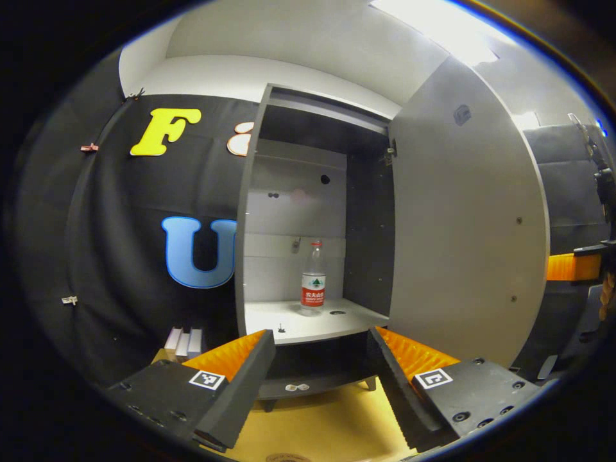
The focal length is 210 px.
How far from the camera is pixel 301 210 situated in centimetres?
70.0

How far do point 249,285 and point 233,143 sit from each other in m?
0.694

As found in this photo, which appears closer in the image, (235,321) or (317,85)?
(235,321)

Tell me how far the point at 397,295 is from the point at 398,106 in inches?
75.62

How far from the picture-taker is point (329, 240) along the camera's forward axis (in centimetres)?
71.5

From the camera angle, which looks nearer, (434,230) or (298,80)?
(434,230)

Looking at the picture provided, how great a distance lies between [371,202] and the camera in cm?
60.5

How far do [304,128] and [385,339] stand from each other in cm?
62.4

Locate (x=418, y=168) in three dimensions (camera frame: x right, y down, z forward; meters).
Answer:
(0.263, -0.172, 0.420)

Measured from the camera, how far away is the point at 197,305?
27.08 inches

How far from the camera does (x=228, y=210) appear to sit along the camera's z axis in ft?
2.553

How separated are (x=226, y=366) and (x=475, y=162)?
47.7 cm

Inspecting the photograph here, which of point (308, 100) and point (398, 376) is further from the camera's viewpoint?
point (308, 100)

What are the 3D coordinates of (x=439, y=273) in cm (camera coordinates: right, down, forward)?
(26.8, 9.9, 34.8)

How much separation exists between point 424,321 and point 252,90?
148.0cm

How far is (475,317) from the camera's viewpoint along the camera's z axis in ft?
0.811

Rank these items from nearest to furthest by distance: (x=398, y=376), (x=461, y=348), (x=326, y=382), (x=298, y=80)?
(x=398, y=376), (x=461, y=348), (x=326, y=382), (x=298, y=80)

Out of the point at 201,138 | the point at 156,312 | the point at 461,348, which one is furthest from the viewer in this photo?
the point at 201,138

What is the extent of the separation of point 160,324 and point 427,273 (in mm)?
971

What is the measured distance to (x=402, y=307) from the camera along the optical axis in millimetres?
428

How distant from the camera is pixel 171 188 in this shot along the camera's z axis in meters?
0.692

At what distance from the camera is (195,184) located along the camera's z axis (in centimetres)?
73.4

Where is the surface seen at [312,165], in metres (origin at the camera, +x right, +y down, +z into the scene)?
(0.016, -0.278, 0.727)
